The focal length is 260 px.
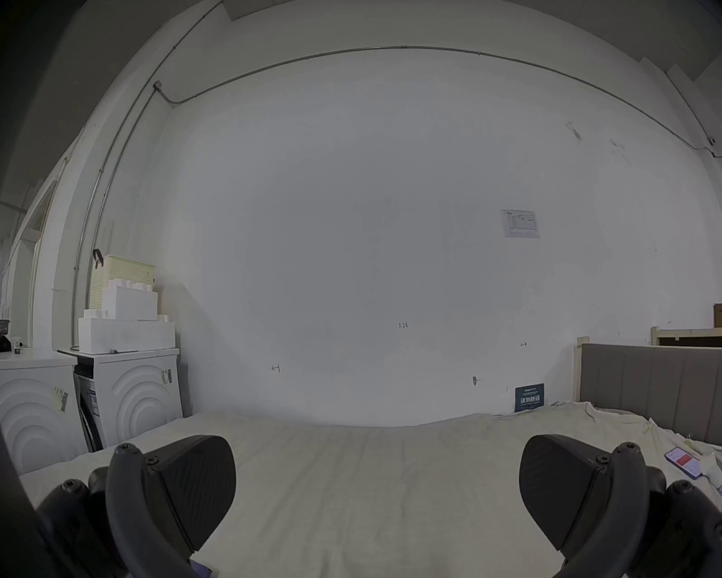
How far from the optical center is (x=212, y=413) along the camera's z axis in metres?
1.132

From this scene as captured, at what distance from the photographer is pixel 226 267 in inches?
53.10

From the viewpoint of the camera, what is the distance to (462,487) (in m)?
0.497

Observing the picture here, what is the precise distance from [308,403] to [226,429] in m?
0.422

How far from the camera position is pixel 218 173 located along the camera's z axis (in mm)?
1477

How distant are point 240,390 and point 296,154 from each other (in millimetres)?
1392

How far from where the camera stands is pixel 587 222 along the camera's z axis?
1126 millimetres

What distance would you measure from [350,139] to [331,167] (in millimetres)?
228

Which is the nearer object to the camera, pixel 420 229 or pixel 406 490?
pixel 406 490

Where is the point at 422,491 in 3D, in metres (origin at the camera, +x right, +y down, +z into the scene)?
(0.152, 0.516, 0.508)

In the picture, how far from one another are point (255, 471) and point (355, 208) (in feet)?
4.007

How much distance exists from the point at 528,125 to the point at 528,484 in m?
2.007

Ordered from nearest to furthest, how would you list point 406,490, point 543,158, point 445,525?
1. point 445,525
2. point 406,490
3. point 543,158

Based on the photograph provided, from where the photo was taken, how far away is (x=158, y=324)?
3.671ft

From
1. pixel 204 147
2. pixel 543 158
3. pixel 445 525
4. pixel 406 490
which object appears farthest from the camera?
pixel 204 147

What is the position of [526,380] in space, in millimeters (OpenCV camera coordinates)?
(822, 443, 1049)

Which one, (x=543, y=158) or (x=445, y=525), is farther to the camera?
(x=543, y=158)

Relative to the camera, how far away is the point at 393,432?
3.121ft

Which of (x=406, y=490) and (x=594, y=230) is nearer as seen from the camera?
(x=406, y=490)

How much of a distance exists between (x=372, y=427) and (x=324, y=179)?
4.320 feet

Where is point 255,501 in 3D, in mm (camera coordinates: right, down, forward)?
(-277, 520, 460)

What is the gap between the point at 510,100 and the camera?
132.1 centimetres

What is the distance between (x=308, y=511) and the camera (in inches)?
17.40
